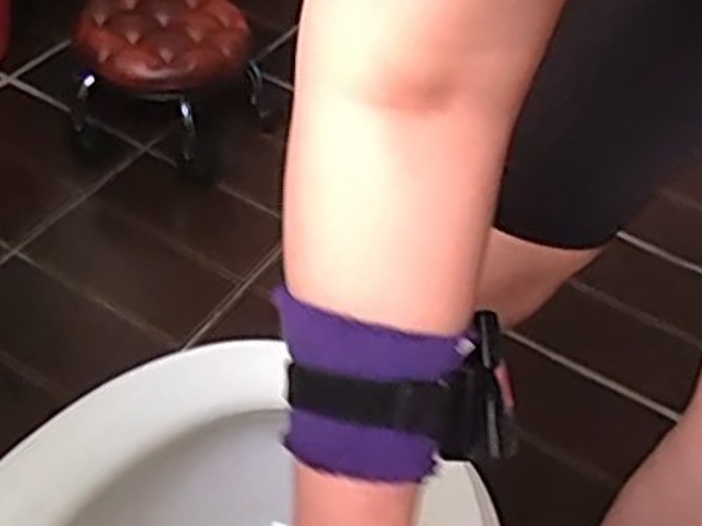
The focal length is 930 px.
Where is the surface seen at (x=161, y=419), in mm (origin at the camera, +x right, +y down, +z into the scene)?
(-134, 111, 644)

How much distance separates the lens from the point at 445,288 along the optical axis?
388 mm

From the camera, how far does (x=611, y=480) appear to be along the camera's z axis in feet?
3.478

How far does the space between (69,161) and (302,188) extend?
117.4cm

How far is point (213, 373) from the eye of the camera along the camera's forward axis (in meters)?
0.677

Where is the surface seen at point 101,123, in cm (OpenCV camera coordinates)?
(-38.3, -21.6, 139.3)

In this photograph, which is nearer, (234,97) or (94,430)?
(94,430)

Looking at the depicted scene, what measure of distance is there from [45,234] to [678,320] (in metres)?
0.838

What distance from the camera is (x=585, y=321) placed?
1.109 meters

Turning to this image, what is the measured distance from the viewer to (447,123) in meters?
0.364

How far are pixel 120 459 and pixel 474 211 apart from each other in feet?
1.149

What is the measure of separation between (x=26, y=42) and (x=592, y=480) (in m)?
1.313

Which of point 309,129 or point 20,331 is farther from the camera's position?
point 20,331

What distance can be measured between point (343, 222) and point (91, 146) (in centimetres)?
109.2

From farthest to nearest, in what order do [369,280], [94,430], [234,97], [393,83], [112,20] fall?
[234,97] → [112,20] → [94,430] → [369,280] → [393,83]

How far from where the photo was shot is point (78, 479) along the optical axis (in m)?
0.604

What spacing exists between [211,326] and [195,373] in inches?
22.76

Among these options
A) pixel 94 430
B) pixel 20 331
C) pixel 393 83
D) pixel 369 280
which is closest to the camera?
pixel 393 83

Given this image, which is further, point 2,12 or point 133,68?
point 2,12

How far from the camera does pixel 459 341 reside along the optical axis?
39.1 centimetres

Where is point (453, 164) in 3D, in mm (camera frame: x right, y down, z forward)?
(40, -39, 372)

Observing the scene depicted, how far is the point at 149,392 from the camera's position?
2.148ft

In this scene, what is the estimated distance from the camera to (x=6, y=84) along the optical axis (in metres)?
1.487
